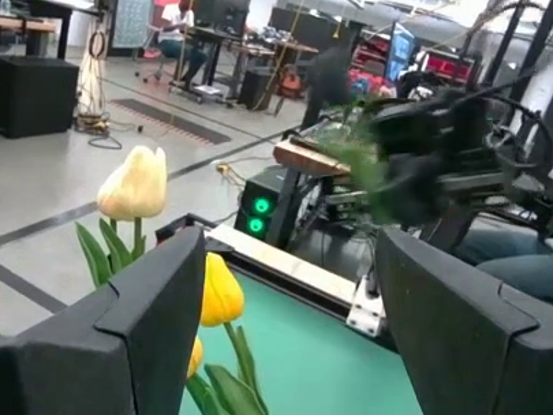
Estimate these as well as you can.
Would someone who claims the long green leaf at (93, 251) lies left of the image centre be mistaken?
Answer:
no
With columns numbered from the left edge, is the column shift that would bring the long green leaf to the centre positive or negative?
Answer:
positive
